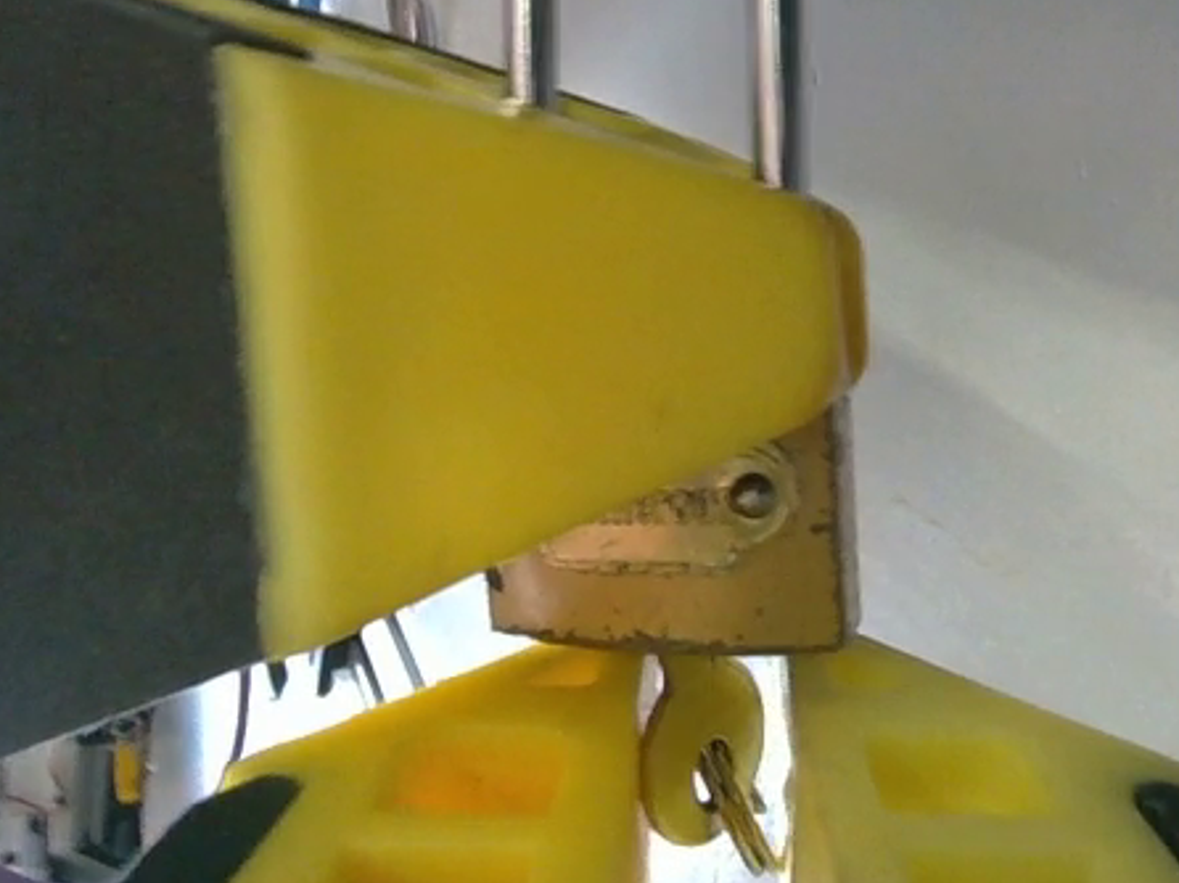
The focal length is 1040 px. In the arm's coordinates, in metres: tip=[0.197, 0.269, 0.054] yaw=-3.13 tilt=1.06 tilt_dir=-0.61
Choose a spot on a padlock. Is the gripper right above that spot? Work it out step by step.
Padlock: at (720, 561)
Going straight down, the gripper lands at: (720, 667)
Error right in the picture ~ 0.016 m
Error up in the picture ~ 0.013 m
Picture right, in the arm's axes = (cos(yaw), sin(yaw)) = (cos(-3.13), sin(-3.13)) = (-1.000, -0.012)
Picture up, in the arm's axes = (-sin(yaw), cos(yaw)) = (0.012, -1.000)
Move = error right * picture right + error up * picture up = 0.016 * (-1.000, -0.012) + 0.013 * (0.012, -1.000) = (-0.016, -0.013) m
Goal = tip + move = (0.197, 0.269) + (-0.016, -0.013) = (0.181, 0.256) m
Length of the move = sqrt((-0.016)**2 + (-0.013)**2) = 0.021 m
Lined up (within 0.02 m)? 0.021 >= 0.02, so no
